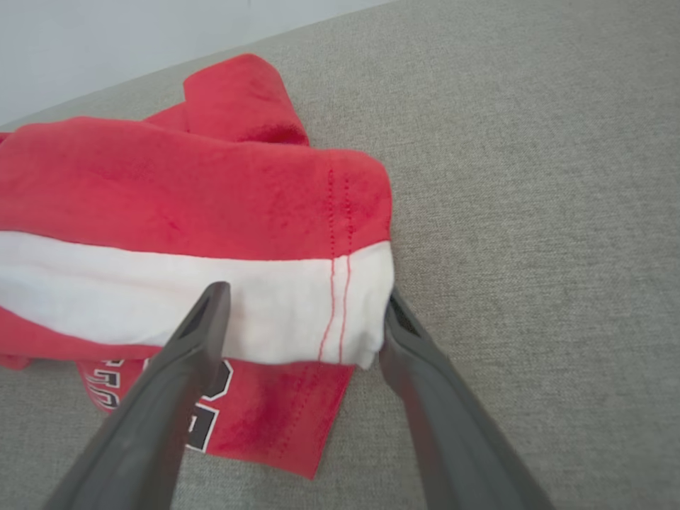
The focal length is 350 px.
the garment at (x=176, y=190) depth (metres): 0.138
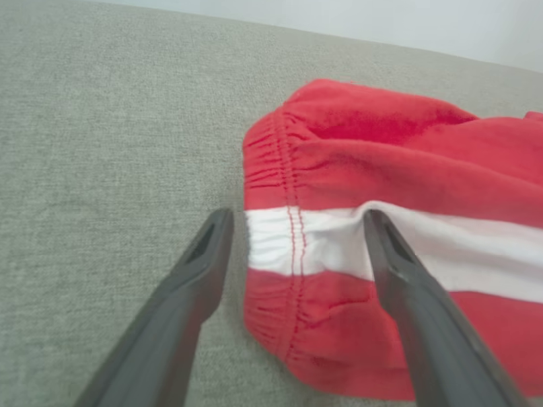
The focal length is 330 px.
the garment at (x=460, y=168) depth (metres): 0.112
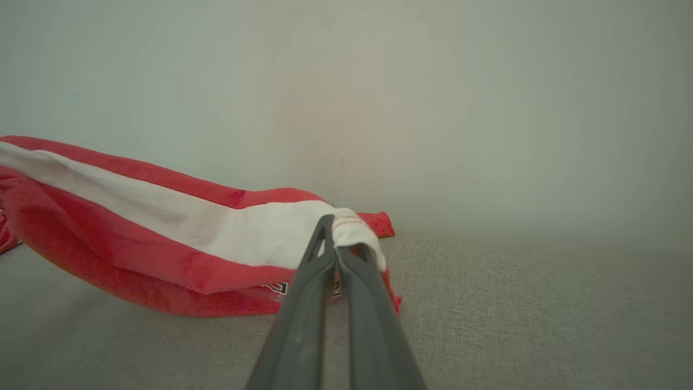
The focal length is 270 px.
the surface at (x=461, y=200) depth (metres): 0.397
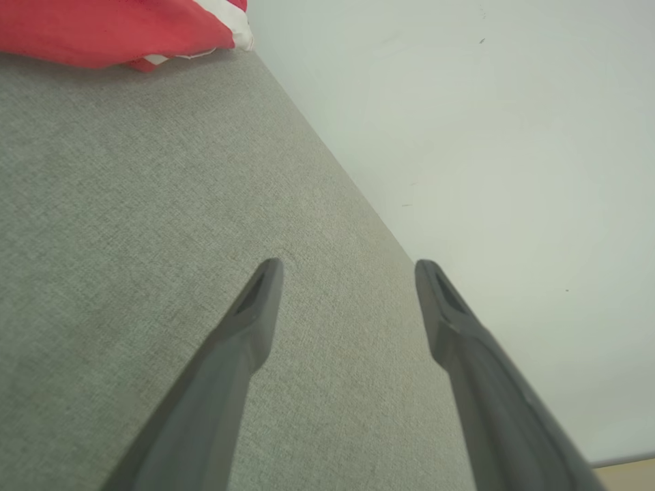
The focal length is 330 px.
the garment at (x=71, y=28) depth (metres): 0.149
